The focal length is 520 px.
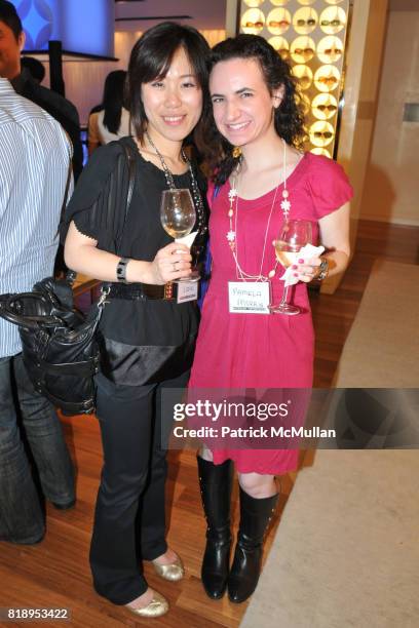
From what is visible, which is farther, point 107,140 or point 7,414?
point 107,140

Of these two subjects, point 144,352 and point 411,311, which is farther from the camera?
point 411,311

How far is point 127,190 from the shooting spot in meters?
1.37

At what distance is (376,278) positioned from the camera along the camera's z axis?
18.6 feet

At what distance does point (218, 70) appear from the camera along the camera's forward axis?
1491 millimetres

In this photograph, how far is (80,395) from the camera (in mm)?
1489

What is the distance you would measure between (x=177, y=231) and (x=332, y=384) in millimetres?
2310

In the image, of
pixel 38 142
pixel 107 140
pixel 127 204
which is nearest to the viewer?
pixel 127 204

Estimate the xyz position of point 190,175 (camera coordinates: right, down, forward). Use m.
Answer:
(-0.06, -0.42, 1.57)

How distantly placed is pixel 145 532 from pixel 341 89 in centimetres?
408

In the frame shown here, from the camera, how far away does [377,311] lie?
4750 mm

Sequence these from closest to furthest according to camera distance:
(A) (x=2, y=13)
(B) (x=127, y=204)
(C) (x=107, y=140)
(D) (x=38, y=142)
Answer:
(B) (x=127, y=204)
(D) (x=38, y=142)
(A) (x=2, y=13)
(C) (x=107, y=140)

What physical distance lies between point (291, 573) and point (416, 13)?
322 inches

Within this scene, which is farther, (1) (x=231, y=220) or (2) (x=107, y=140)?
(2) (x=107, y=140)

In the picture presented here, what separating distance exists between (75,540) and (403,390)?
2248mm

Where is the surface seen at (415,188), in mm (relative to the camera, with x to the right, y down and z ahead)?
(3293, -2012, 8289)

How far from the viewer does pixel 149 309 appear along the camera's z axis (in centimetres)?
144

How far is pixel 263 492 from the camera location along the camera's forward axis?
1715mm

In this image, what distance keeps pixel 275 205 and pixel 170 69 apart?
18.6 inches

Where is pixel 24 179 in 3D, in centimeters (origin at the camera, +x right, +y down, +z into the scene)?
(-58, -42, 162)

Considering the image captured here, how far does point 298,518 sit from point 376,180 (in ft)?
24.1

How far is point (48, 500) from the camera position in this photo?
7.37ft

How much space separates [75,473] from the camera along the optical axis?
2.33m
